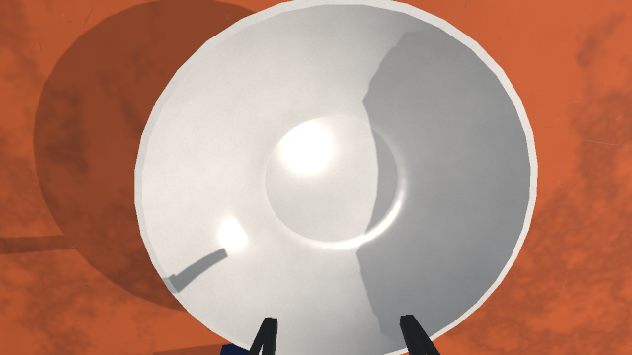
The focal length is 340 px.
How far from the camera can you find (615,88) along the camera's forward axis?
0.179 m

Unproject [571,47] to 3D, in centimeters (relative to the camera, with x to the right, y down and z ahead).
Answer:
(12.9, -6.6, 17.2)

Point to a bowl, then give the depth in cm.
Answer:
(336, 177), 18.7 cm

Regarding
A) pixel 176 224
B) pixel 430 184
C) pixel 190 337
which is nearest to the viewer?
pixel 176 224

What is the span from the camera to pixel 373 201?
0.192 m

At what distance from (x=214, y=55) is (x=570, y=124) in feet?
0.611

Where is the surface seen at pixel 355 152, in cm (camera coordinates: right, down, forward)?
(2.1, -1.4, 18.2)

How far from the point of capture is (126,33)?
6.42 inches

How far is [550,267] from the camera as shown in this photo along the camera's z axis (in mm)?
216

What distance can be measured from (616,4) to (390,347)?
0.204m

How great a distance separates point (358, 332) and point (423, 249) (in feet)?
0.189

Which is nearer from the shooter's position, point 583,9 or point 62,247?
point 583,9

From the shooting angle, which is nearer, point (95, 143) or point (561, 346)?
point (95, 143)

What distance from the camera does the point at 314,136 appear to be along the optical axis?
179 millimetres

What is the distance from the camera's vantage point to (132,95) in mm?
173

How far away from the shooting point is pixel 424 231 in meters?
0.190

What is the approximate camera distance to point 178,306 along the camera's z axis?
0.217m
